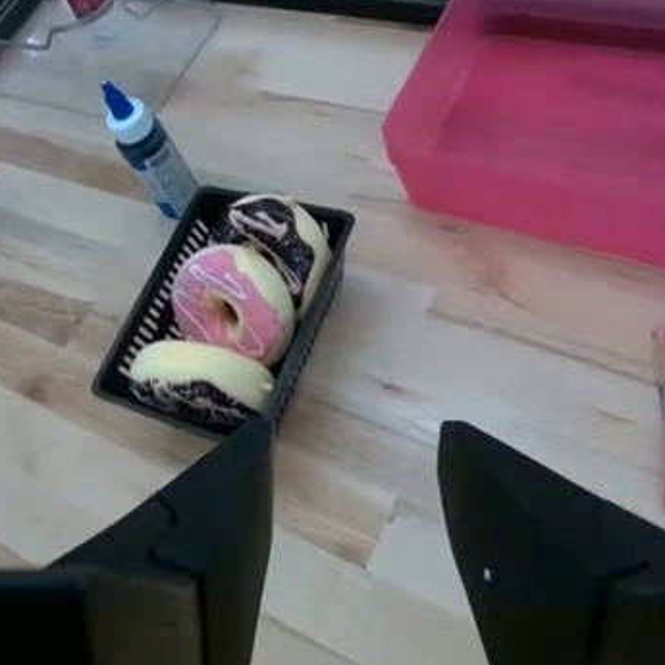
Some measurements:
<question>Compute the norm of the vector from the chocolate-iced donut at pixel x=270, y=226 to the pink-iced doughnut at pixel x=232, y=299.
(A) 24 millimeters (B) 195 millimeters (C) 49 millimeters (D) 98 millimeters</question>
<answer>C</answer>
<question>Tell me how wide the chocolate doughnut at pixel x=207, y=384 is.
(A) 43 millimeters (B) 83 millimeters (C) 22 millimeters (D) 163 millimeters</question>
<answer>A</answer>
<question>Please give distance of the black basket at pixel x=151, y=326 from the chocolate doughnut at pixel x=207, y=384.
(A) 46 millimeters (B) 90 millimeters (C) 173 millimeters (D) 334 millimeters</question>
<answer>B</answer>
<question>What is the real-world size of the chocolate doughnut at pixel x=207, y=384 at its longest?
(A) 40 millimeters (B) 21 millimeters (C) 76 millimeters (D) 145 millimeters</question>
<answer>C</answer>
<question>How far away does the chocolate doughnut at pixel x=207, y=384 sit from the point where this was shot?
(A) 490 millimeters (B) 218 millimeters (C) 327 millimeters</question>
<answer>C</answer>
